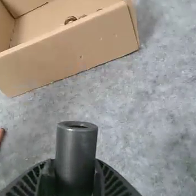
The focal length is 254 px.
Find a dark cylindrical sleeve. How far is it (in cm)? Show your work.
Position in the image: (76, 155)
Opposite edges: (54, 161), (94, 164)
Size in the image = √((94 − 54)² + (164 − 161)²) = 40 px
True size ≈ 1.9 cm
Depth = focal length × true size / size in the image = 254 × 1.9 / 40 = 12.1 cm
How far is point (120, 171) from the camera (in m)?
0.243
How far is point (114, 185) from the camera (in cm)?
10.8
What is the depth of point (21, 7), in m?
0.429
